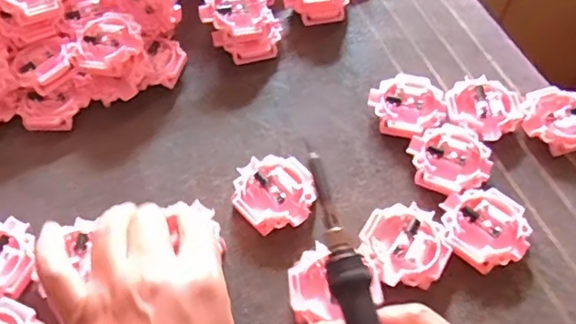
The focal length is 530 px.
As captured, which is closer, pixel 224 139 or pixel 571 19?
pixel 224 139

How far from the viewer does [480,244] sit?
1.095 ft

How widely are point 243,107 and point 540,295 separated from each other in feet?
0.786

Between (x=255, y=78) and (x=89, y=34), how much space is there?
13.0cm

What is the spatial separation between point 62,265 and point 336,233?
0.140 meters

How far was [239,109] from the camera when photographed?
1.337 feet

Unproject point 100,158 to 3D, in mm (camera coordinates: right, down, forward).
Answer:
(-136, -2, 385)

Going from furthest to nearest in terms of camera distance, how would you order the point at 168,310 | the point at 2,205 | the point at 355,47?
the point at 355,47, the point at 2,205, the point at 168,310

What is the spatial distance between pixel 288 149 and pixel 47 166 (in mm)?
174

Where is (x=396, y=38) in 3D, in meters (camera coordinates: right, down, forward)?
(0.092, -0.104, 0.447)

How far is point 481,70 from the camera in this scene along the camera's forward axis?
42.6 centimetres

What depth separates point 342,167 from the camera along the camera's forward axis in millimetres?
376

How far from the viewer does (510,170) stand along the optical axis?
373 mm

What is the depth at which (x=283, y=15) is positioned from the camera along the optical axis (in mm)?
463

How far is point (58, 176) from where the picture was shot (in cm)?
37.4

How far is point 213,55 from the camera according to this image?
0.438 m

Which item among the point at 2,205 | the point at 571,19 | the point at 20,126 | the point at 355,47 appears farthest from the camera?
the point at 571,19

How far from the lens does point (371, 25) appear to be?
1.498 ft

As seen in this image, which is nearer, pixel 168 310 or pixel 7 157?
pixel 168 310

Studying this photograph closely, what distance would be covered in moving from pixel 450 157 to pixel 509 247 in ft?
0.232

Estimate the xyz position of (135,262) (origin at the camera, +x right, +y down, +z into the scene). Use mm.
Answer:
(-75, 49, 260)

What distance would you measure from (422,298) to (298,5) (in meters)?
0.256

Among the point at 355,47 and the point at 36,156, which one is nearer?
the point at 36,156
